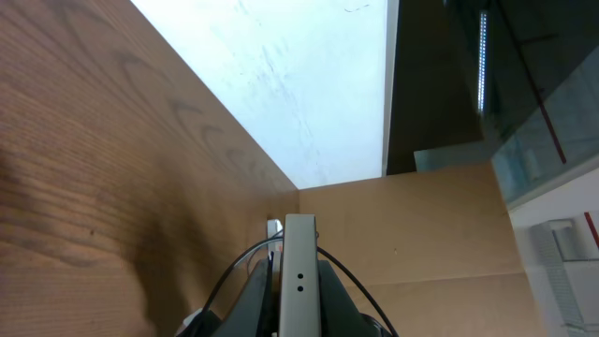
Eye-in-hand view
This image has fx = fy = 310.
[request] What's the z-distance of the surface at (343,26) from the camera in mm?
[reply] 507 mm
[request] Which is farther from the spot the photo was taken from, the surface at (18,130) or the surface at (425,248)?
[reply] The surface at (425,248)
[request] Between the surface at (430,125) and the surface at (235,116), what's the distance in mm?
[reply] 797 mm
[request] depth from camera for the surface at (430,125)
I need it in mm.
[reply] 1179 mm
